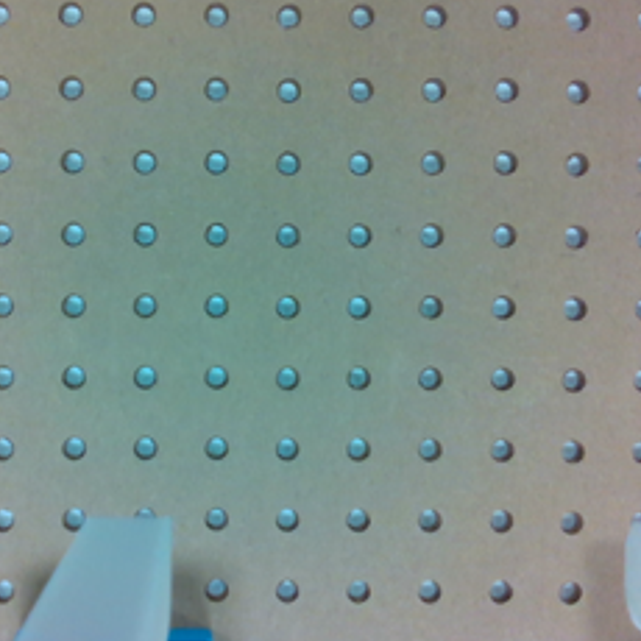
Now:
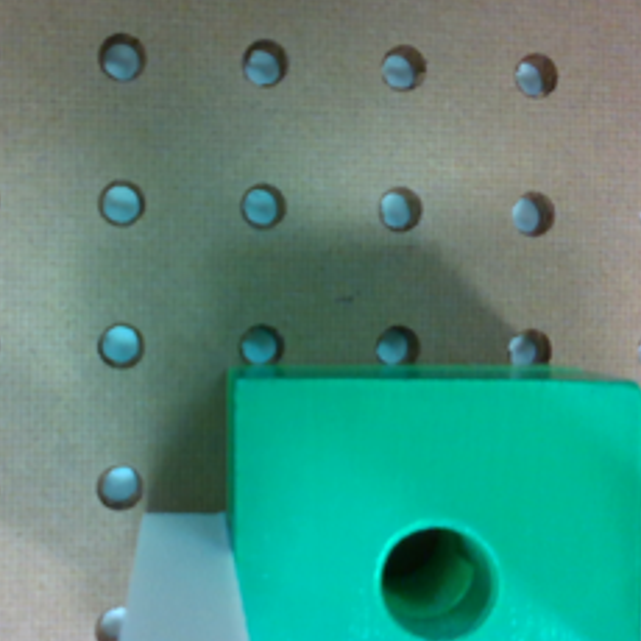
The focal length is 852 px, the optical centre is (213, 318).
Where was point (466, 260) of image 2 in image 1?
out of view
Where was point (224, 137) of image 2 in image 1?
out of view
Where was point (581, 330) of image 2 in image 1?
out of view
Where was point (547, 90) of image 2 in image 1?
out of view
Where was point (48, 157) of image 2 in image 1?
[607, 500]
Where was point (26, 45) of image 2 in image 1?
[597, 447]
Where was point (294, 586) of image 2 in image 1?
out of view
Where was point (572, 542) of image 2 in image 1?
out of view
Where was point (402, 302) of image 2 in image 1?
out of view
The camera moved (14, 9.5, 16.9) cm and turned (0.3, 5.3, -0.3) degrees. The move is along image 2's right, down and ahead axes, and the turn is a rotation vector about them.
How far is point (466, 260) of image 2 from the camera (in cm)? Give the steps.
Match in image 1: out of view, so can't triangulate
Estimated depth ≈ 15.9 cm
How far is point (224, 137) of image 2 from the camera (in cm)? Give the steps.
Match in image 1: out of view, so can't triangulate
Estimated depth ≈ 15.3 cm
